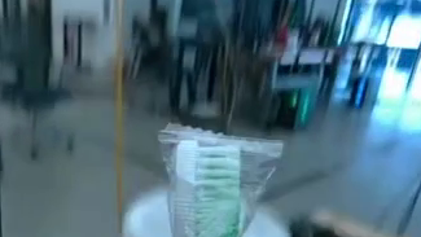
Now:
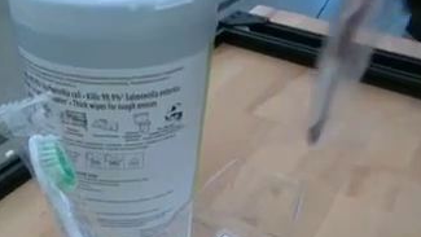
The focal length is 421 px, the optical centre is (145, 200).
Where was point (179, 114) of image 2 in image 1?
out of view
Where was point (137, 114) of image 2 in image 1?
out of view
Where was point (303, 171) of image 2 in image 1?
out of view
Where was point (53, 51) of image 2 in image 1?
out of view
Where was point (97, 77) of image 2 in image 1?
out of view
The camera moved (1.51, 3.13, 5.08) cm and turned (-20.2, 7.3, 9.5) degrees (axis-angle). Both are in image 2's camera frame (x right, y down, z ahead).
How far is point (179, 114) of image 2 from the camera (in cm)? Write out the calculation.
Match in image 1: out of view, so can't triangulate
Depth ~ 22.0 cm
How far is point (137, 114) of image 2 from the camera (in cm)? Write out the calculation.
Match in image 1: out of view, so can't triangulate
Depth ~ 21.1 cm
